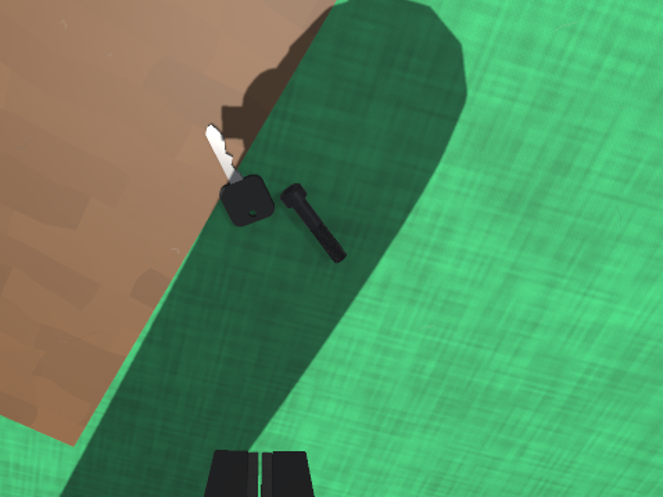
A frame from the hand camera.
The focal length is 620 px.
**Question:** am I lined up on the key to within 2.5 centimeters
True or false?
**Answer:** True

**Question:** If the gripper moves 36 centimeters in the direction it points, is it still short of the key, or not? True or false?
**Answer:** False

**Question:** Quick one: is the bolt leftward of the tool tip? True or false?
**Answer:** False

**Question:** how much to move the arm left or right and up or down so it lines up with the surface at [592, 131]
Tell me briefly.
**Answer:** Roughly 15.1 centimeters right and 3.1 centimeters up.

